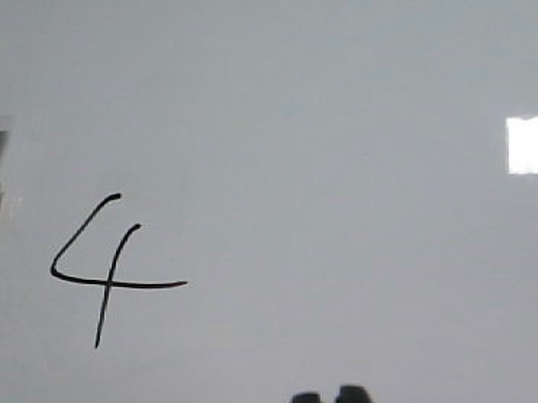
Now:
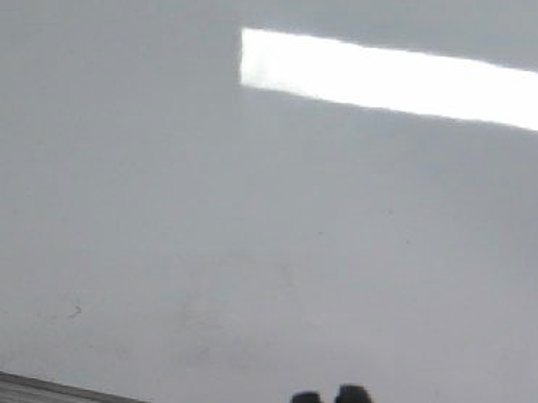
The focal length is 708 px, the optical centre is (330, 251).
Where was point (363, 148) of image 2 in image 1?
out of view
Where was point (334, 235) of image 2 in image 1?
out of view
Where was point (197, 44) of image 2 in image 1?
[509, 255]
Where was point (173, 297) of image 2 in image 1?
out of view
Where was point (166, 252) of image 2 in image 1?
out of view
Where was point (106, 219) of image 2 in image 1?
out of view
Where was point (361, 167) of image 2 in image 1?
out of view
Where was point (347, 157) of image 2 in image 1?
out of view
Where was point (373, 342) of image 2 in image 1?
out of view
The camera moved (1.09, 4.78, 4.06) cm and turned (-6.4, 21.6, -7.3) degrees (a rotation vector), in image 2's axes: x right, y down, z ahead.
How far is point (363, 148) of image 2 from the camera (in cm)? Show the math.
Same point in image 1: out of view, so can't triangulate
Depth ≈ 25.9 cm
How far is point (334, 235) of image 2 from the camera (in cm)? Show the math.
Same point in image 1: out of view, so can't triangulate
Depth ≈ 25.1 cm
